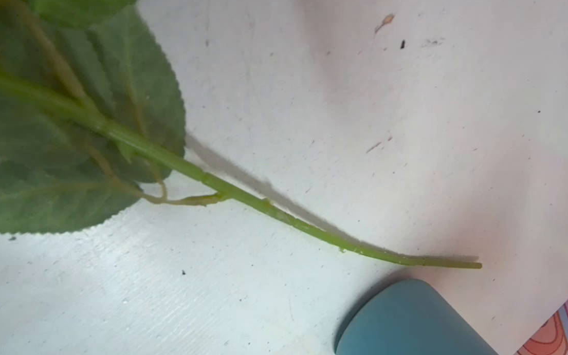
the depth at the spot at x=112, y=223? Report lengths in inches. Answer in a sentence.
Along the camera's viewing axis, the spot at x=112, y=223 is 5.0 inches out.
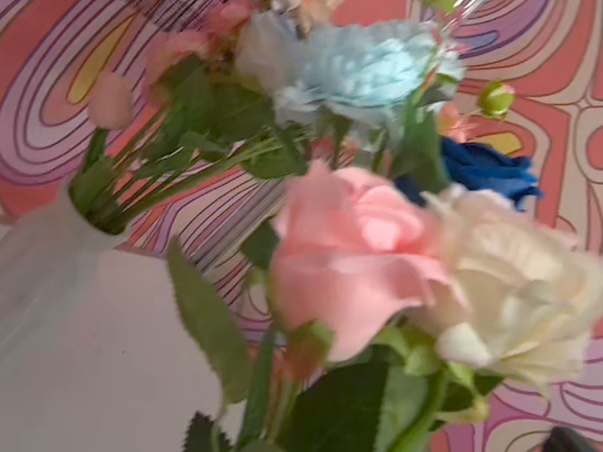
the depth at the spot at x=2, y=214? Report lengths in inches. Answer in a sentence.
Along the camera's viewing axis, the spot at x=2, y=214 is 29.6 inches out.
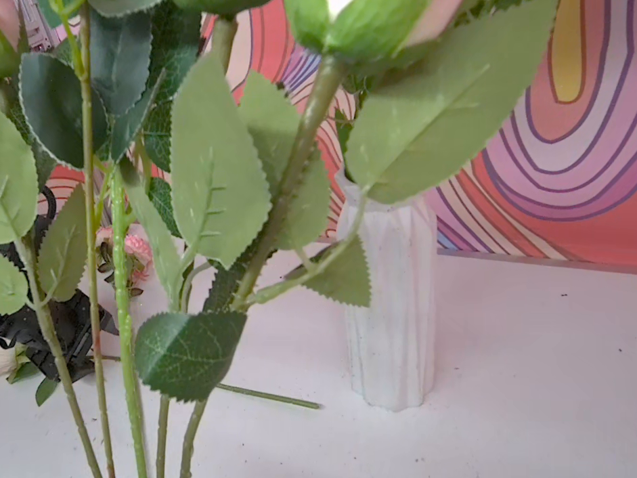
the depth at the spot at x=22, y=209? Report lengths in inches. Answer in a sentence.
Along the camera's viewing axis, the spot at x=22, y=209 is 6.8 inches out.
